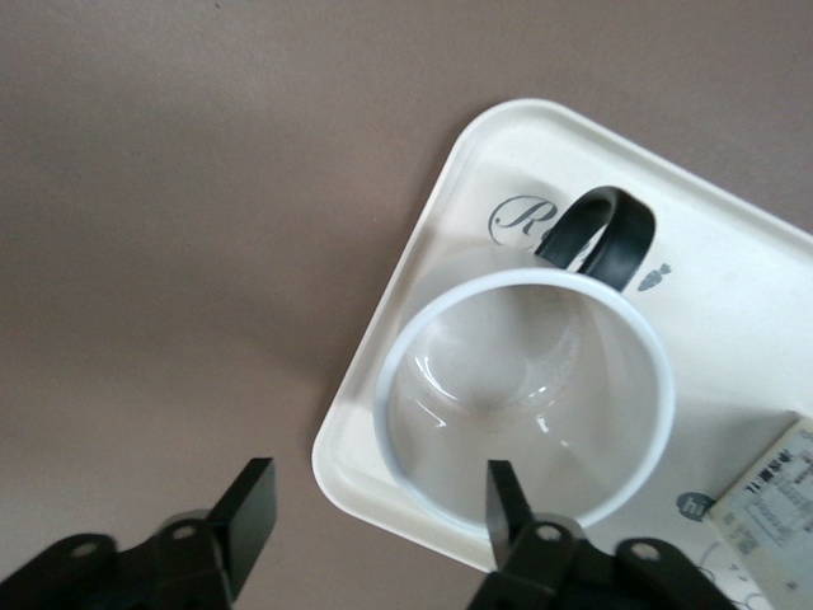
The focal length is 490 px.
the cup at pixel <521, 361> lateral side vs the fingertips: Right
the tray at pixel <720, 286> lateral side vs the fingertips: Right
the cup at pixel <521, 361> forward offset from the gripper tips along the gripper's pointing direction: 8.1 centimetres
Aim at the cup at pixel <521, 361> image vertical direction: Up
